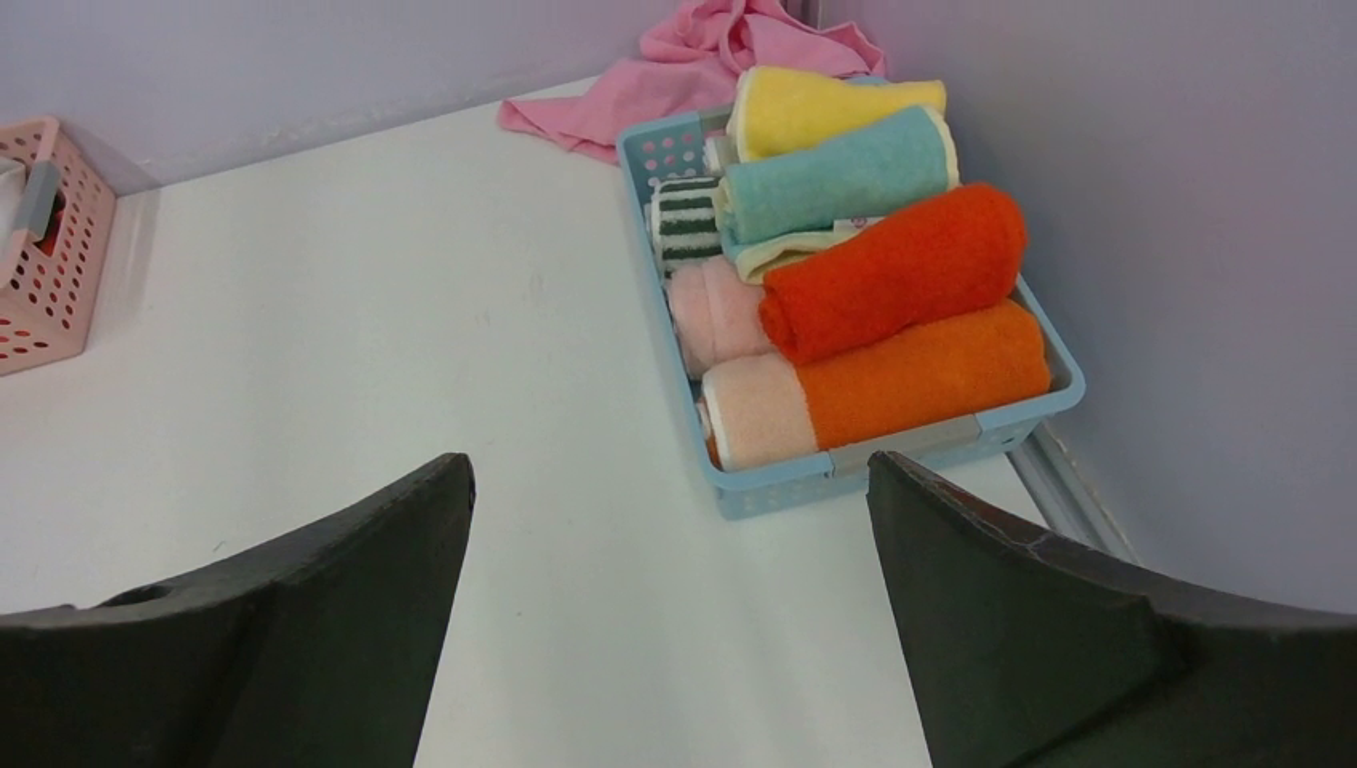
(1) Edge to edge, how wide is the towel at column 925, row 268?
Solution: approximately 5 cm
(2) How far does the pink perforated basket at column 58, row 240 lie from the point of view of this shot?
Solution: approximately 55 cm
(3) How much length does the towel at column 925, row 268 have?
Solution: approximately 14 cm
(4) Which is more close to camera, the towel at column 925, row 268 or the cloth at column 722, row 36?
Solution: the towel
